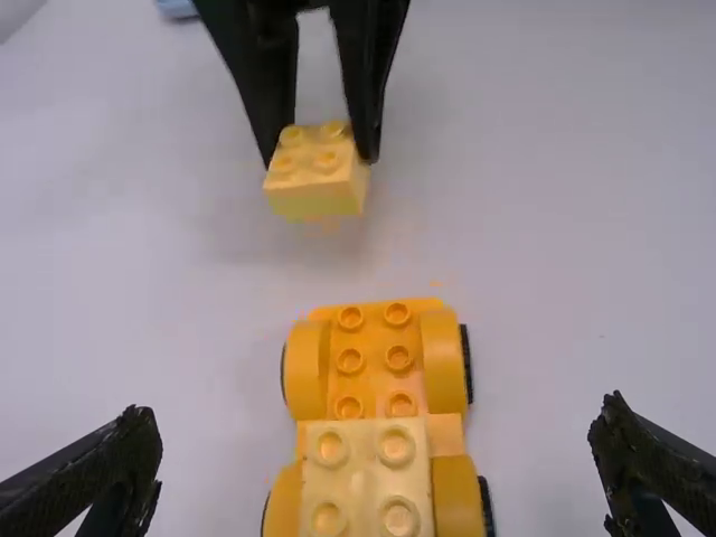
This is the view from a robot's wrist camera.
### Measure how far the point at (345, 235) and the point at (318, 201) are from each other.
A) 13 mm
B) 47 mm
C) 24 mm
B)

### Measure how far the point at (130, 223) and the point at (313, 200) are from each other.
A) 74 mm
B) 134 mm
B)

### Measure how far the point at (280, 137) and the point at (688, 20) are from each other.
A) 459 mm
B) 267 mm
B)

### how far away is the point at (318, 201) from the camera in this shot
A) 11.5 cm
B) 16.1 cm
B)

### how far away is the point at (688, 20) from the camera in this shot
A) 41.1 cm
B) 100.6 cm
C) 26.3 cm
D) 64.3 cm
C)

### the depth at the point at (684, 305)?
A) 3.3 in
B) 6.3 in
B)

